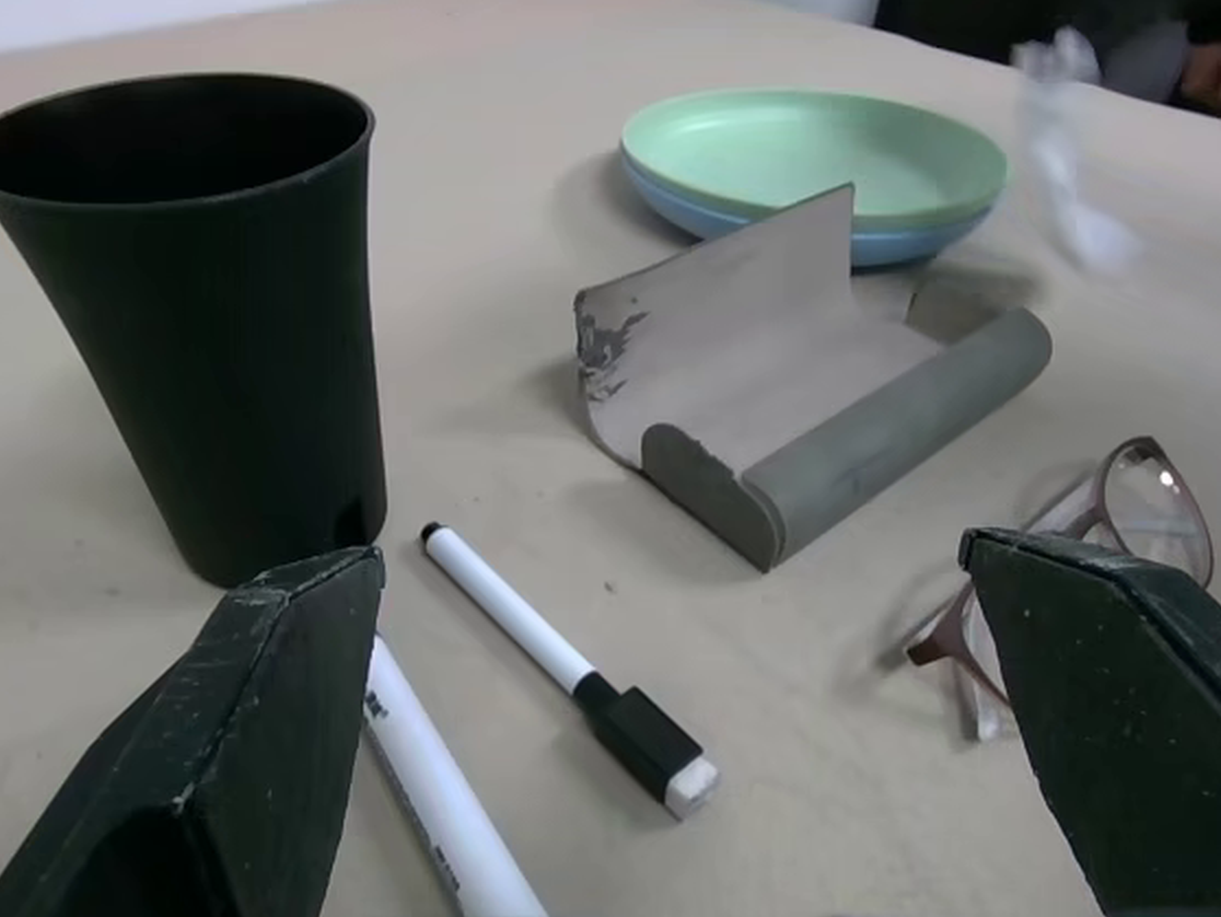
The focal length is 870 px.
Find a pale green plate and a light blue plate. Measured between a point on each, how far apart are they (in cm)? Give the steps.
Pale green plate: pixel (745, 152), depth ≈ 45.7 cm
Light blue plate: pixel (871, 248), depth ≈ 35.4 cm
Difference in the image plane ≈ 8.5 cm
Depth difference = 45.7 − 35.4 = 10.3 cm
Total distance = √(difference in the image plane² + depth difference²) = √(8.5² + 10.3²) = 13.4 cm
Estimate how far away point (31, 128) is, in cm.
17.8
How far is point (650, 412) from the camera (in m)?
0.276
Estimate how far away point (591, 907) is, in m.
0.163
